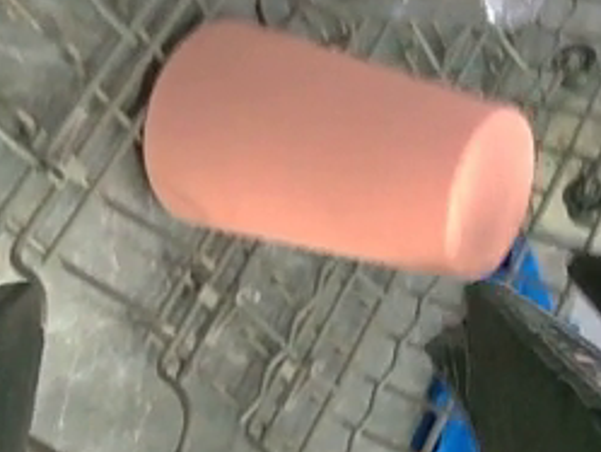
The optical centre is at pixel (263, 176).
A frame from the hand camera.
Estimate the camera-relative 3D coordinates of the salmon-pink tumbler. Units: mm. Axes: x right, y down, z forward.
[7, -13, 332]
